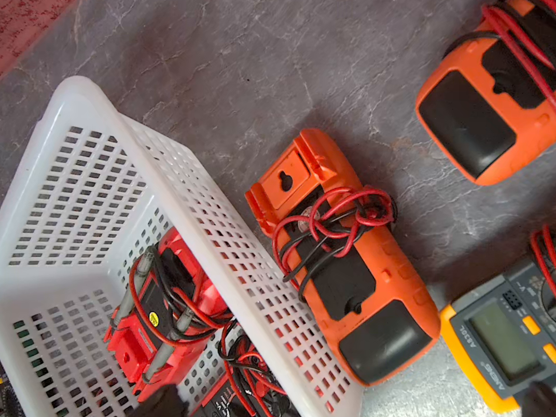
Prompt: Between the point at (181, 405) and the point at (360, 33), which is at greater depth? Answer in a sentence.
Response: Seen from the camera, of the point at (181, 405) and the point at (360, 33) the further one is the point at (360, 33).

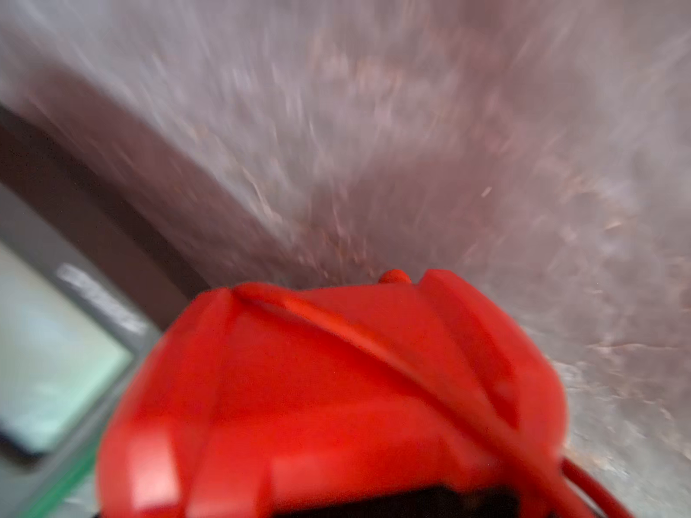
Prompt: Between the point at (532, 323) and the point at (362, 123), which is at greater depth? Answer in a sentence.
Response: Seen from the camera, of the point at (532, 323) and the point at (362, 123) the further one is the point at (532, 323).

